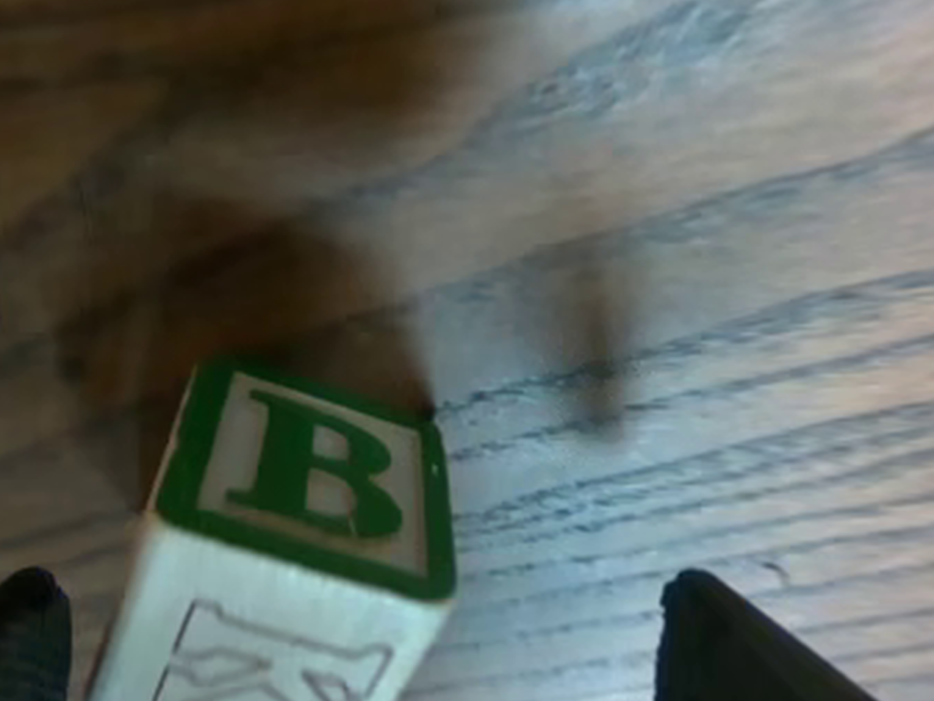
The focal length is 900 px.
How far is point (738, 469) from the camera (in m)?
0.110
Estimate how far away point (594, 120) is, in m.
0.090
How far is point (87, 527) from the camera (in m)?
0.119
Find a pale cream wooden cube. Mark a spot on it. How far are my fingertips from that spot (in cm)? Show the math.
Where the fingertips would meet: pixel (341, 620), depth ~ 9.5 cm
Pale cream wooden cube: pixel (295, 577), depth ~ 8.0 cm
Forward = object depth - fingertip depth = 8.0 - 9.5 = -1.5 cm
Right of the fingertips ~ -0.4 cm
Down from the fingertips ~ -0.9 cm
Distance = sqrt(forward**2 + right**2 + down**2) = sqrt((-1.5)**2 + (-0.4)**2 + (-0.9)**2) = 1.8 cm
